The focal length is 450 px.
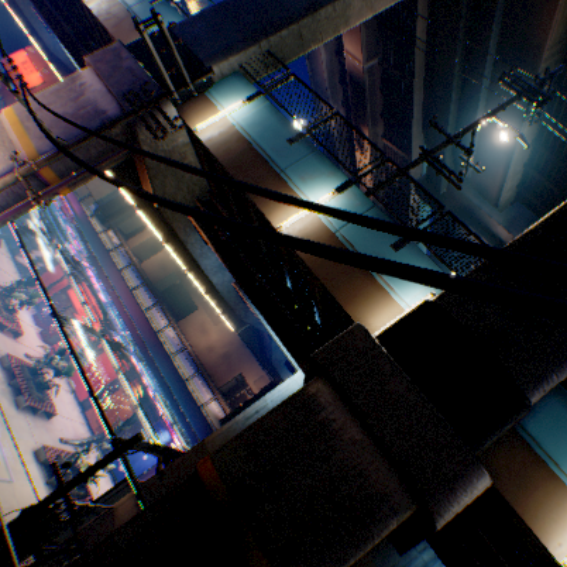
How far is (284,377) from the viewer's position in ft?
112

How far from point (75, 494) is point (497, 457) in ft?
79.1

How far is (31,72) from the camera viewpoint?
1976 inches

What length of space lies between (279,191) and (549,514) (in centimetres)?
1032

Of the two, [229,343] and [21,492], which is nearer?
[21,492]

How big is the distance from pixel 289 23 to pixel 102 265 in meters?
30.3

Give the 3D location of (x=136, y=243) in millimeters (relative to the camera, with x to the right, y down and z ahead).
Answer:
(-20683, -5431, 70055)

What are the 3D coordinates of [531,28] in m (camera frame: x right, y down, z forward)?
(10.77, -10.94, 19.01)

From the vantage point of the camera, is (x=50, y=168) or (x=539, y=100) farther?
(x=50, y=168)

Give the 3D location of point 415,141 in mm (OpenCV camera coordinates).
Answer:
(9964, -10401, 33271)

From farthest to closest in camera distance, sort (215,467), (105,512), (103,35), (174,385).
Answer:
(174,385) > (103,35) > (105,512) > (215,467)

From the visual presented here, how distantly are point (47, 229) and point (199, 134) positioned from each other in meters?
18.4

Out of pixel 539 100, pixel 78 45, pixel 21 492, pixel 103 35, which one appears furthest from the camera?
pixel 78 45

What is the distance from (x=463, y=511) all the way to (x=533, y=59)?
63.7 feet

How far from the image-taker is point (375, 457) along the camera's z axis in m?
8.30

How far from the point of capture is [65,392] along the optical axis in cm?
3448

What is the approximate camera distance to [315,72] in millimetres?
37664

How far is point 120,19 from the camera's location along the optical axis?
19.5 metres

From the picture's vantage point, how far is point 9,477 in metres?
23.0

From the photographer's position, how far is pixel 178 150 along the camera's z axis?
1639 centimetres

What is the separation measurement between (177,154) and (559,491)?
14932 mm

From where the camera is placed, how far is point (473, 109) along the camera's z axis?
24.3 metres

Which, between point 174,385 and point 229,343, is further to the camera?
point 229,343
